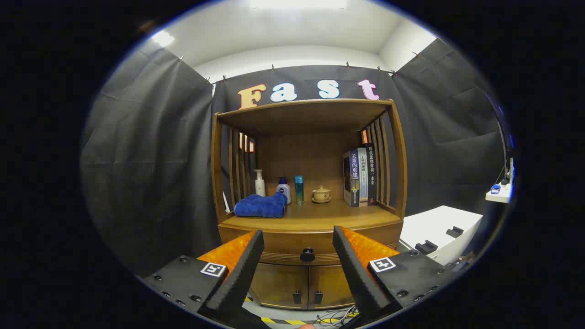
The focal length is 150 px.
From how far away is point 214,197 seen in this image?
0.417m

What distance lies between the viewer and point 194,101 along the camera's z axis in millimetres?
1008

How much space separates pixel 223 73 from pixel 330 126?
182.2 centimetres

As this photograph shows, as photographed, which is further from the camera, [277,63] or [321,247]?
[277,63]

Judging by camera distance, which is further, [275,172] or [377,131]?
[275,172]

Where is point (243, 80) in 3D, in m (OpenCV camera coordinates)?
(-0.595, -1.182, 1.329)

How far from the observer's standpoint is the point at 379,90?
118.1cm

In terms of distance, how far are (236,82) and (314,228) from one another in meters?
1.801

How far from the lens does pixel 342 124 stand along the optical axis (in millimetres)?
597

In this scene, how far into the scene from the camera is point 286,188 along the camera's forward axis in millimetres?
689

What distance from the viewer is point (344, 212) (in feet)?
1.649

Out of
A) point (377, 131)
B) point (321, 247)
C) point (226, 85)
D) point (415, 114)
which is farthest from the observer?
point (226, 85)

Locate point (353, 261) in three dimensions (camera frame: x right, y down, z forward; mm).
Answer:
(38, 68, 75)

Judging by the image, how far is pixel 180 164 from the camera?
2.916 ft

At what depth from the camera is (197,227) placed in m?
0.937

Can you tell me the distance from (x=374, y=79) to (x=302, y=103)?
1.506m

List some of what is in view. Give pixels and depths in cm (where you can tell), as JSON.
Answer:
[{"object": "teal bottle", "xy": [299, 190], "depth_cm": 68.1}, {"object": "white pump bottle", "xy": [259, 183], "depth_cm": 69.4}, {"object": "wooden cabinet", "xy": [309, 237], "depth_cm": 36.8}, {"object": "small lidded cup", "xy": [321, 194], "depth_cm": 65.6}, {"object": "worktop", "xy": [315, 220], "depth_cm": 44.7}, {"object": "white box", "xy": [438, 231]}]

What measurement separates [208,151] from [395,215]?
1396 mm
